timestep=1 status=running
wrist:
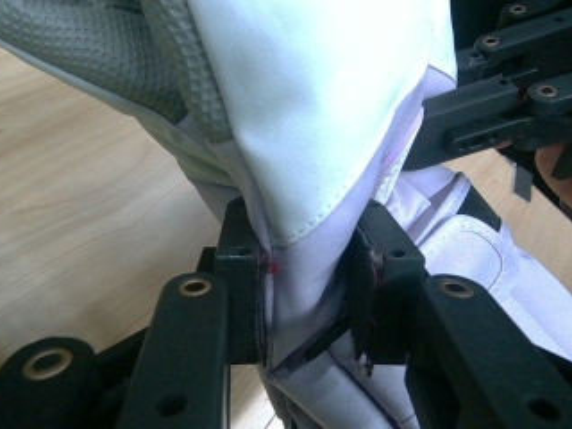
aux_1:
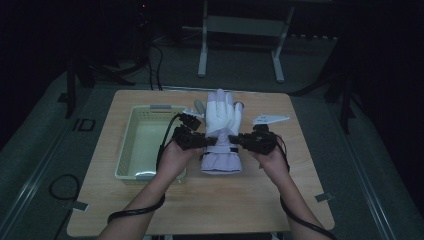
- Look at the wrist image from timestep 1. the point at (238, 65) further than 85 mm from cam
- Nope
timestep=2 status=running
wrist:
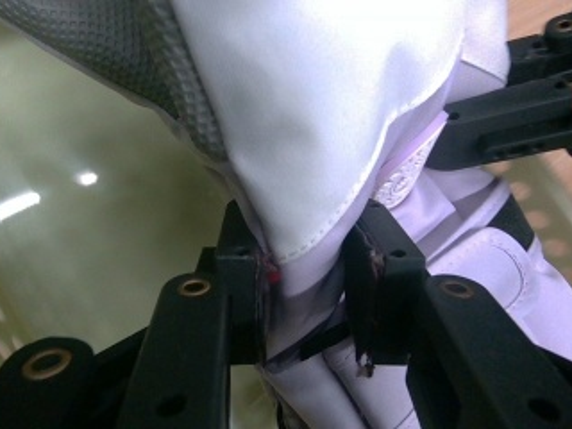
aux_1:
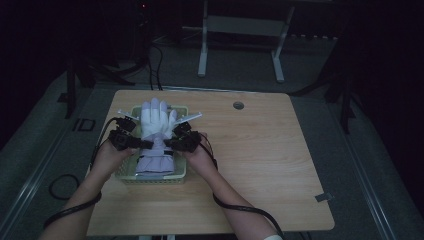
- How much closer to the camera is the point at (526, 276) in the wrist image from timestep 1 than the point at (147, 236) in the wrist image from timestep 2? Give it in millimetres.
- 62 mm
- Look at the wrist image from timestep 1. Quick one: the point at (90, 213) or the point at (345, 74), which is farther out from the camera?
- The point at (90, 213)
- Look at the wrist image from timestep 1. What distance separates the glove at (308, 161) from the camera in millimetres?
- 72 mm
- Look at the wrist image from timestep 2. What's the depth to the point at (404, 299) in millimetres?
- 75 mm
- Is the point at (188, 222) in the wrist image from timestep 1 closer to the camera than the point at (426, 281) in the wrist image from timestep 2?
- Nope
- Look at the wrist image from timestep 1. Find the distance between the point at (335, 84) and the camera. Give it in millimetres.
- 69 mm
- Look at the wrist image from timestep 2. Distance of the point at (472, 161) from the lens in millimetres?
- 122 mm
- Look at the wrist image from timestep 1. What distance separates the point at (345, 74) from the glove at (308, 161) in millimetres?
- 18 mm
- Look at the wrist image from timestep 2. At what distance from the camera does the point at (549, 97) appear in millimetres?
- 106 mm
